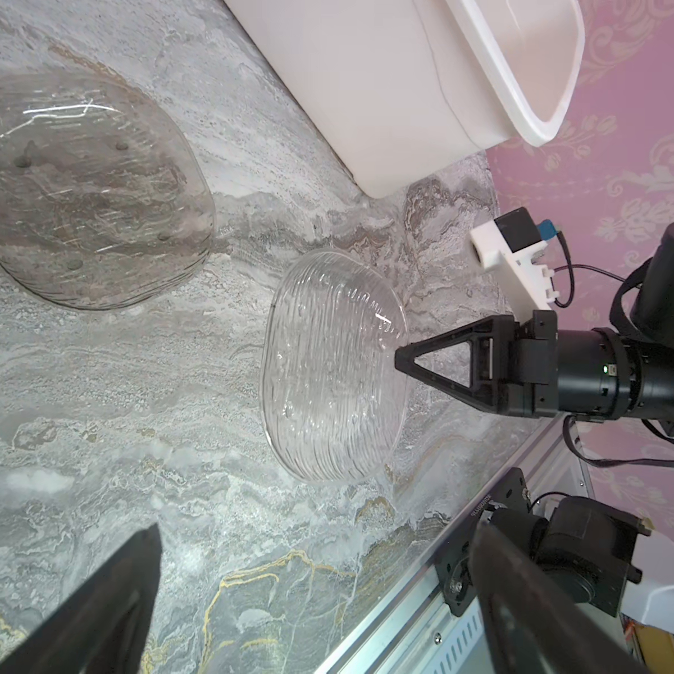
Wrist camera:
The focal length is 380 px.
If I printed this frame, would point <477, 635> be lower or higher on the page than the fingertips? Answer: In the frame, point <477, 635> appears lower than the fingertips.
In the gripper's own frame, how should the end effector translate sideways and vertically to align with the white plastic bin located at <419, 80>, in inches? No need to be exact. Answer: It's 3 inches right and 5 inches up in the gripper's frame.
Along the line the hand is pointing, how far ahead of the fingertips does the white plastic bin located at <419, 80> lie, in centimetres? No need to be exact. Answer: 28 centimetres more.
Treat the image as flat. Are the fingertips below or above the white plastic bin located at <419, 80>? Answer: The fingertips appear below the white plastic bin located at <419, 80> in the image.
